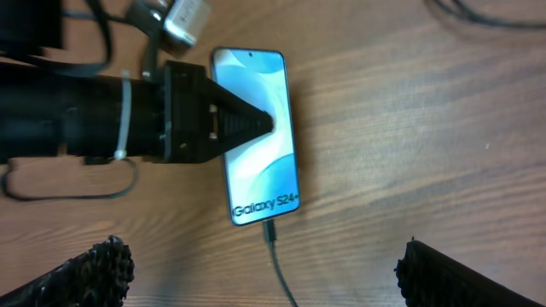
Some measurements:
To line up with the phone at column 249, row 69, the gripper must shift left.
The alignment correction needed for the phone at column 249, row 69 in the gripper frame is 0.8 inches left and 1.4 inches up.
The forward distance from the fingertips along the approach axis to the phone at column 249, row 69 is 7.3 inches.
